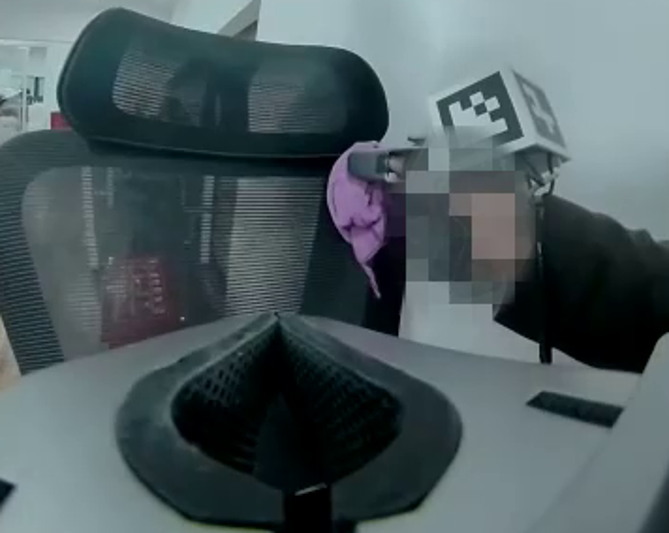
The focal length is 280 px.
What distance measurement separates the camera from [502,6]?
0.30 meters

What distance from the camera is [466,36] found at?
0.36 metres

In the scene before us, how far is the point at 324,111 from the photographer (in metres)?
0.32

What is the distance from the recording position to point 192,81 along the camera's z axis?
9.26 inches

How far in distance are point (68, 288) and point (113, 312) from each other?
0.186ft

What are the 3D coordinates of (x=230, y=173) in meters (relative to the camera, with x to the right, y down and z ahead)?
(-0.123, -0.108, 0.308)

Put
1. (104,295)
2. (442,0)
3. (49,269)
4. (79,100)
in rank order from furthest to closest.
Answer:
1. (442,0)
2. (104,295)
3. (49,269)
4. (79,100)

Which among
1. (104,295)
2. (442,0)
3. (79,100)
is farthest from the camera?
(442,0)

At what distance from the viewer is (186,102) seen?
0.787 feet

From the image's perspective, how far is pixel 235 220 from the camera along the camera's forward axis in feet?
1.09

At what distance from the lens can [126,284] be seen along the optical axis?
0.27 metres

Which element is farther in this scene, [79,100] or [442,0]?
[442,0]

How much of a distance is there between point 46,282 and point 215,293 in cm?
19.3

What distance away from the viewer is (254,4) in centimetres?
72.6

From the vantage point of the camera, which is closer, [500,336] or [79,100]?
[79,100]

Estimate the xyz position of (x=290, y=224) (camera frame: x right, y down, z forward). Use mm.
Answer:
(-59, -56, 381)

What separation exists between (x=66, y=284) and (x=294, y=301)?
0.29 meters

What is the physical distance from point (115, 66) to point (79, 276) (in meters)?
0.23

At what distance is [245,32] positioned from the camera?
100.6cm

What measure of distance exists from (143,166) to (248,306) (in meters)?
0.22

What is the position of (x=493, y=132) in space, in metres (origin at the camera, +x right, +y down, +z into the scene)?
(0.108, -0.080, 0.165)

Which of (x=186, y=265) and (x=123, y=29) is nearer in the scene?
(x=123, y=29)

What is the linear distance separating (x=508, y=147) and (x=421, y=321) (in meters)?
0.42
